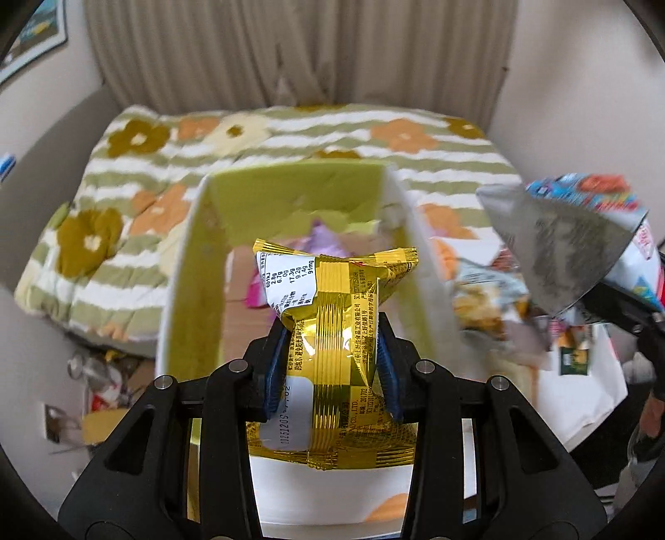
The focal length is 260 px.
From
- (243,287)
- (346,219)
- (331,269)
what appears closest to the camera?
(331,269)

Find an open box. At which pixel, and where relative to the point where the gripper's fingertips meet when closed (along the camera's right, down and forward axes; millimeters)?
[183,266], offset (-141, -25, 85)

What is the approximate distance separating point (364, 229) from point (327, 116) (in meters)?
0.788

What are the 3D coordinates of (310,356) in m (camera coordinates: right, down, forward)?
(-0.008, 0.036, 0.086)

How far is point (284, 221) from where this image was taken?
0.359 meters

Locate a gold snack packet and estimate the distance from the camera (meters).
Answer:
(333,324), 0.091 meters

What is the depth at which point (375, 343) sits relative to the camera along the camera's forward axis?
0.091m

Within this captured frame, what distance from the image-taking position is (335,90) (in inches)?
42.45

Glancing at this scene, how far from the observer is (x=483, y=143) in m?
0.928

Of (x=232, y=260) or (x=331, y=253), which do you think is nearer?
(x=331, y=253)

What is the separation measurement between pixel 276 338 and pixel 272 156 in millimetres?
837

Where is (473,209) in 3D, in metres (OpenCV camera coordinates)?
(0.431, -0.141, 0.692)

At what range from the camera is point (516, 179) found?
789 mm

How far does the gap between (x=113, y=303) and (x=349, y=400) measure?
26.76 inches

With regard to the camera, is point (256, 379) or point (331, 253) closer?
point (256, 379)

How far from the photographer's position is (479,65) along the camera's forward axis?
86.6cm

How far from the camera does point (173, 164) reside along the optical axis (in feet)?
2.511

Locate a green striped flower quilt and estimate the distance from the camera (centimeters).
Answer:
[125, 175], 64.1 centimeters

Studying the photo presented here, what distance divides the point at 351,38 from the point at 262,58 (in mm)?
411

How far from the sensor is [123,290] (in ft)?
1.605
